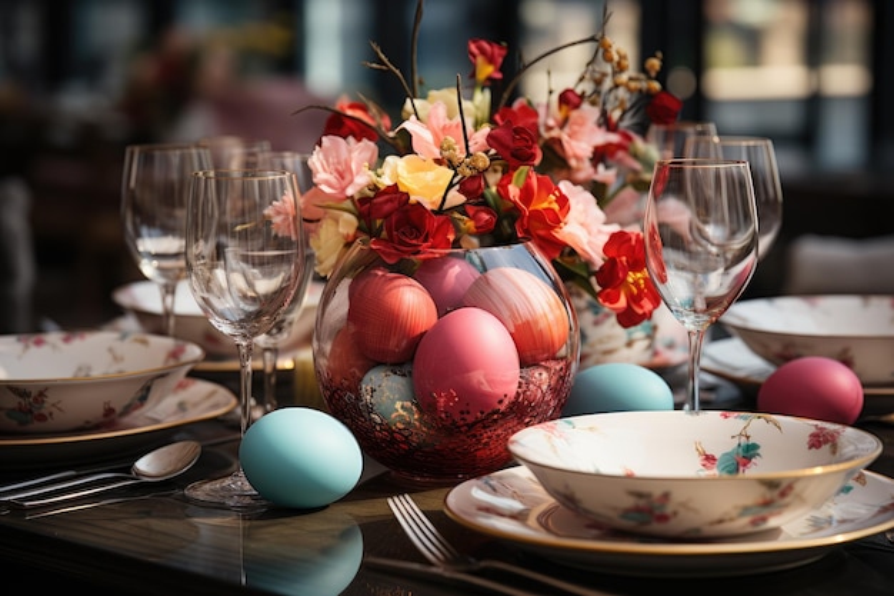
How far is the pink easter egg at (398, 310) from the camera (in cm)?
94.3
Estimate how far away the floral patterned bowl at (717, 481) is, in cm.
81.5
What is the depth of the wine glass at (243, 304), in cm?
94.7
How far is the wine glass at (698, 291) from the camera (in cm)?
95.8
